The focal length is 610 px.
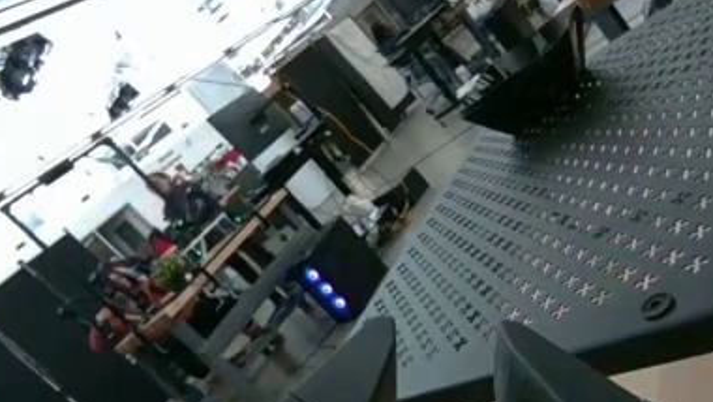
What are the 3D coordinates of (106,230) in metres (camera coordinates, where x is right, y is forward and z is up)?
(-1.398, 3.506, -0.169)

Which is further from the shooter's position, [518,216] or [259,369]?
[259,369]

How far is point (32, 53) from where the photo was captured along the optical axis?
3.187 m

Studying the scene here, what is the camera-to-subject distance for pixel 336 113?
11.576 ft

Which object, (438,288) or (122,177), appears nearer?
(438,288)

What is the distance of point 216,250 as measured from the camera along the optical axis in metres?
3.427

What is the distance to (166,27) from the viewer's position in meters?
3.511

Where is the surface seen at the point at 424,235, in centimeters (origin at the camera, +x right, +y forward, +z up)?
(4.6, 40.2, -2.3)

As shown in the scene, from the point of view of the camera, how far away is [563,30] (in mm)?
392

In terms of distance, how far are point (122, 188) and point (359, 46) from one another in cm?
156.3

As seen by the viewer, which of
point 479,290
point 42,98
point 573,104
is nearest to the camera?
point 479,290

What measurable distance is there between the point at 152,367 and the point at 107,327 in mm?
336

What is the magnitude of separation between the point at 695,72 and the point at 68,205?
3645 mm

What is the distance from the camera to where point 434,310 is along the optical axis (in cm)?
29.3

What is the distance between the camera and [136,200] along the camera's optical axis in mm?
3542

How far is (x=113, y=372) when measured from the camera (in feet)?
11.832

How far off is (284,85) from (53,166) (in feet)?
4.407

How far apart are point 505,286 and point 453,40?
3.157m

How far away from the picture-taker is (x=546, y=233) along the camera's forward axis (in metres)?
0.266

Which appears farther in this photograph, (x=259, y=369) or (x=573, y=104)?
(x=259, y=369)

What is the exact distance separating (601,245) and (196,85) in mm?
3555

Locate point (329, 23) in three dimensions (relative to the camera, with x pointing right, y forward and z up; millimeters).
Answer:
(-150, 3636, 1024)

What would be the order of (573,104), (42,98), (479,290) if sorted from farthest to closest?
(42,98)
(573,104)
(479,290)
